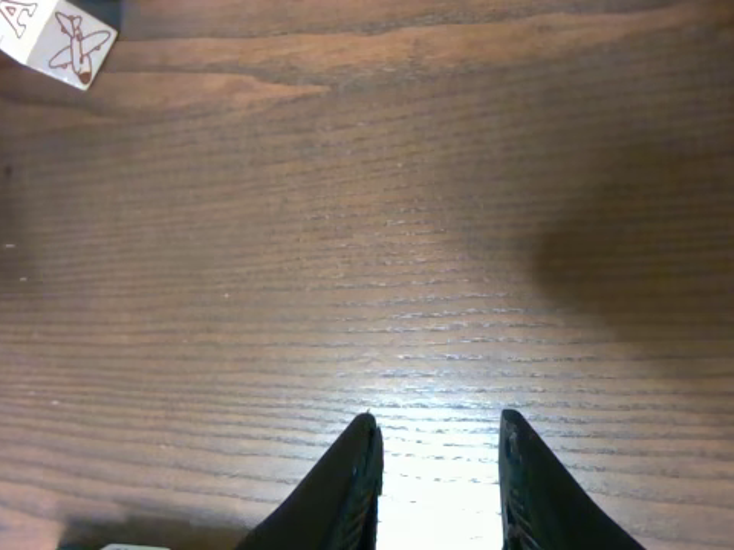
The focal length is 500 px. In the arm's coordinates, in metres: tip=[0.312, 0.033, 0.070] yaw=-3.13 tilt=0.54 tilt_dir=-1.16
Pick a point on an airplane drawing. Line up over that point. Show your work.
Airplane drawing: pixel (80, 48)
Spot straight below the gripper: (483, 387)
Offset right in the picture ≈ -0.166 m
Offset up in the picture ≈ 0.135 m
Picture right, in the arm's axes = (cos(yaw), sin(yaw)) = (cos(-3.13), sin(-3.13)) = (-1.000, -0.012)
Picture up, in the arm's axes = (-sin(yaw), cos(yaw)) = (0.012, -1.000)
Move = offset right × picture right + offset up × picture up = -0.166 × (-1.000, -0.012) + 0.135 × (0.012, -1.000) = (0.168, -0.133) m
New position = tip + move = (0.312, 0.033) + (0.168, -0.133) = (0.480, -0.100) m
Length of the move = √(0.168² + (-0.133)²) = 0.214 m
Lined up before moving (within 0.02 m)? 0.214 ≥ 0.02, so no
